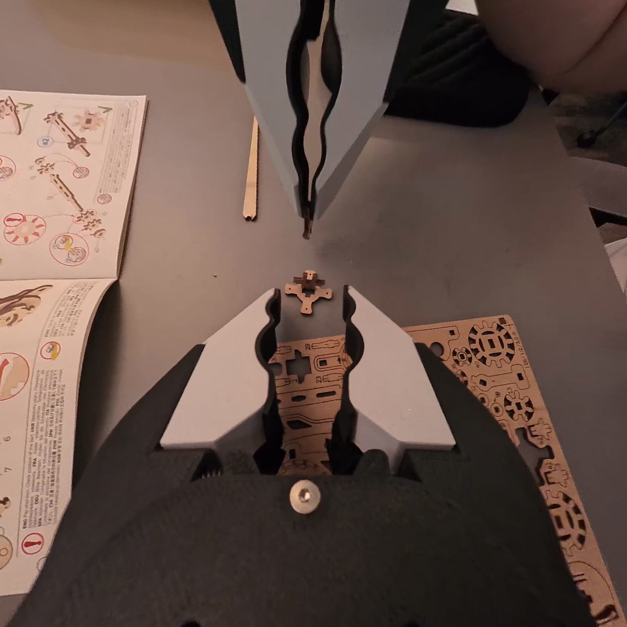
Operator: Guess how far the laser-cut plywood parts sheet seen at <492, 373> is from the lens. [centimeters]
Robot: 16.2 cm
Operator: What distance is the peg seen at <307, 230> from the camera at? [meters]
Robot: 0.158 m
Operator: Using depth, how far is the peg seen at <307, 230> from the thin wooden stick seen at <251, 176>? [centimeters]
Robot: 7.0 cm
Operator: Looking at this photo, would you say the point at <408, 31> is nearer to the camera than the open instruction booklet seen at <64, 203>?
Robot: yep
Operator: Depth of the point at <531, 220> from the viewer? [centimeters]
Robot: 20.4 cm
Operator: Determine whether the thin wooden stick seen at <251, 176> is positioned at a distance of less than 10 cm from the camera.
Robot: nope
